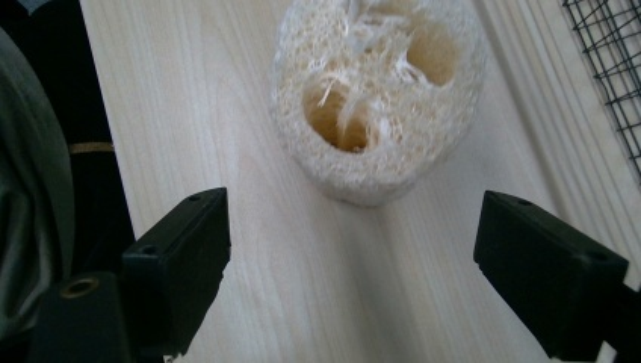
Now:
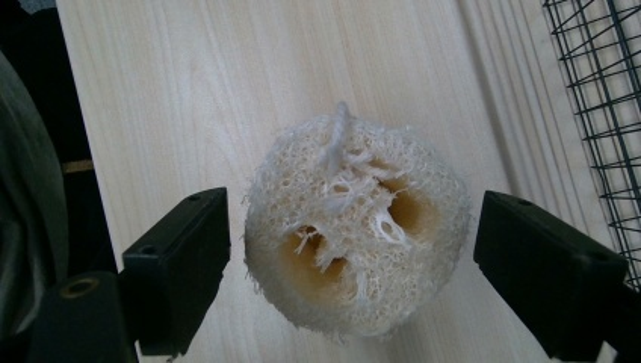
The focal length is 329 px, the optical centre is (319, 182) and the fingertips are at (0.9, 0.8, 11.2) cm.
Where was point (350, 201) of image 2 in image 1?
[371, 40]
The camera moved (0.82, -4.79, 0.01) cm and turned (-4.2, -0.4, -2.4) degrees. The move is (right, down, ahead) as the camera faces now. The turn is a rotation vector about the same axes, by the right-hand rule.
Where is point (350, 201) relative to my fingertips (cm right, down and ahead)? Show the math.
In image 1: (371, 40)
Lens distortion: small
With the camera's turn undone = (371, 40) rotated by (4.2, 0.4, 2.4) degrees = (382, 13)
Disparity in y = 13 - 201 = -188 px
Pixels from centre = 13 - 182 = -169 px
Depth = (focal length × move down - pixels from centre × move ahead) / disparity = (329 × (-4.79) - (-169) × 0.01) / (-188) = (-1575.91 - (-1.69)) / (-188) = -1574.22 / (-188) = 8.4 cm
Right of the camera = (x - centre x) × depth / focal length = (350 - 319) × 8.4 / 329 = 0.8 cm
Down from the camera = (y - centre y) × depth / focal length = (201 - 182) × 8.4 / 329 = 0.5 cm
From the fingertips = (right, down, depth) - fingertips = (0.8, 0.5, 8.4) - (0.9, 0.8, 11.2) = (-0.1, -0.3, -2.8) cm
Is that point where the fingertips would close? maybe
